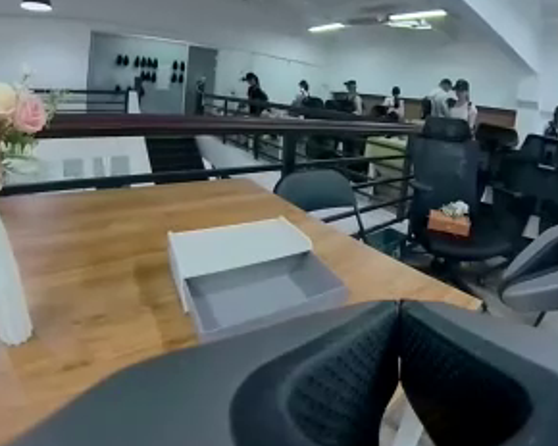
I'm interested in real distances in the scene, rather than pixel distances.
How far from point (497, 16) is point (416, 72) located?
287.1 cm

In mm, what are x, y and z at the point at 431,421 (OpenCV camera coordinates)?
(45, 71, 84)

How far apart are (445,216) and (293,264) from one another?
1.46m

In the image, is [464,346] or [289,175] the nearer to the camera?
[464,346]

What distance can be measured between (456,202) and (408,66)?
471.4 cm

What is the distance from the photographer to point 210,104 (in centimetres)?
593.8

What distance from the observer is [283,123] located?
143.9cm

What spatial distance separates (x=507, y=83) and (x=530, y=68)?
24.55 inches

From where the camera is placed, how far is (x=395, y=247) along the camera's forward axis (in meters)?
1.96

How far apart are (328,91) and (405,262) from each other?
5.32 meters

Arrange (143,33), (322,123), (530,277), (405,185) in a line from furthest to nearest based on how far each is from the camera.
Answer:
(143,33), (405,185), (322,123), (530,277)

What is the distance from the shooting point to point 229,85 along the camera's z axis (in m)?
5.83

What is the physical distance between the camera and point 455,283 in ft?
5.74

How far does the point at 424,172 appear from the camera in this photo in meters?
1.83

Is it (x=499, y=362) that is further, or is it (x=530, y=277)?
(x=530, y=277)

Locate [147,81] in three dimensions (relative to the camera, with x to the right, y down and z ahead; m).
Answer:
(-2.949, -2.771, 5.937)

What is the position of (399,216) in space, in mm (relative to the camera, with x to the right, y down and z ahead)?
(1115, -37, 2613)

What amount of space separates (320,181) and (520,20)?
13.779 feet

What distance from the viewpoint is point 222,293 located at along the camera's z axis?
601mm

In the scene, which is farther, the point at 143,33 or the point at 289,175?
the point at 143,33

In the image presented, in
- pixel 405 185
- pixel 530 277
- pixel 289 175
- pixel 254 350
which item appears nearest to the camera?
pixel 254 350

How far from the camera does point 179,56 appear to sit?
5.89 m

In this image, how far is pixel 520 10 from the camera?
2393 millimetres
